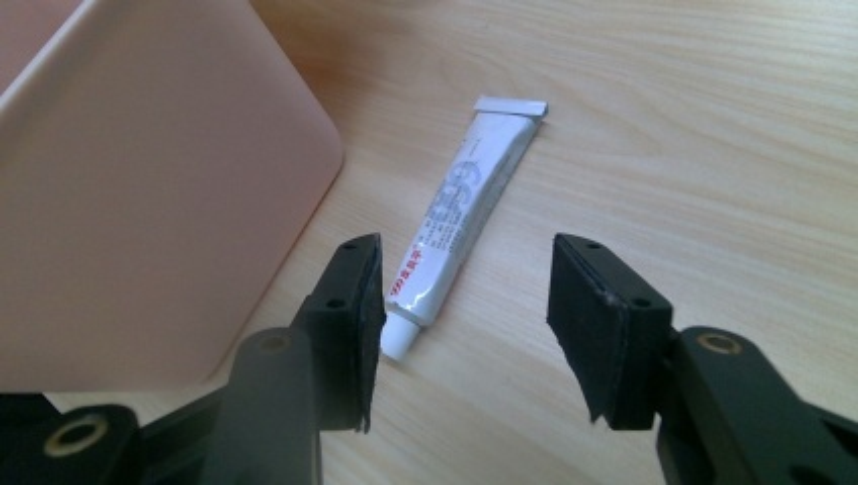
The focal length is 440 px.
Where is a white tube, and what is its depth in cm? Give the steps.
Pixel: (456, 229)
Opposite edges: (387, 356), (516, 100)
Size in the image = sqrt((516 - 387)^2 + (356 - 100)^2) = 287 px
Real size ≈ 12.6 cm
Distance = focal length * real size / size in the image = 440 * 12.6 / 287 = 19.3 cm
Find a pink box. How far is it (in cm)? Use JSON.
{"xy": [142, 190], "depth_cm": 13.6}
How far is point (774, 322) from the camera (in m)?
0.16
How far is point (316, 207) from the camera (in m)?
0.22
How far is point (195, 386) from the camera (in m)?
0.20
